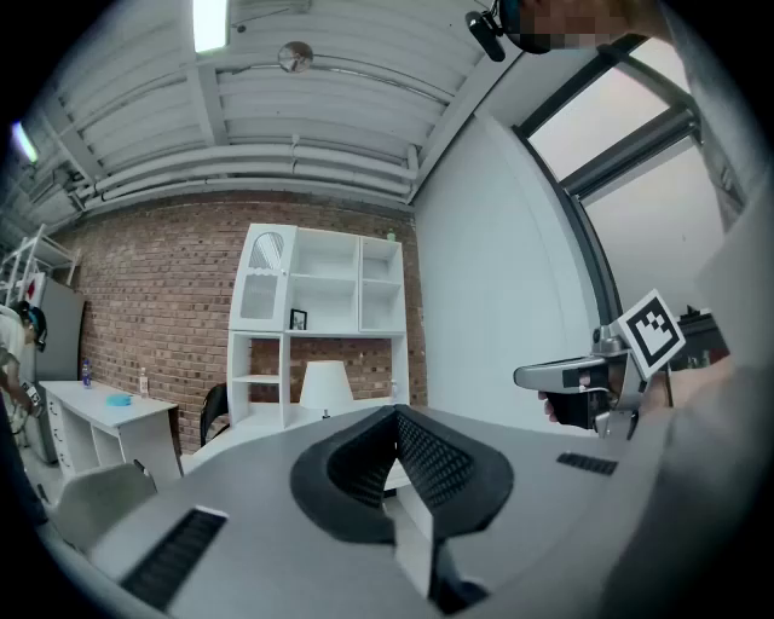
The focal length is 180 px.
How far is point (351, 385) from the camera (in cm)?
121.4
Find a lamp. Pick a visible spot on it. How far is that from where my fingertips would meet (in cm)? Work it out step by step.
Where the fingertips would meet: at (401, 395), depth ≈ 11.0 cm
Lamp: at (324, 388), depth ≈ 61.7 cm
Ahead = object depth − fingertip depth = 61.7 − 11.0 = 50.7 cm
Right of the fingertips ≈ -24.3 cm
Down from the fingertips ≈ 22.9 cm
Straight-line distance = √(ahead² + right² + down²) = √(50.7² + (-24.3)² + 22.9²) = 60.7 cm
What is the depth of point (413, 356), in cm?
142.6
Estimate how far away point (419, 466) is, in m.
0.08
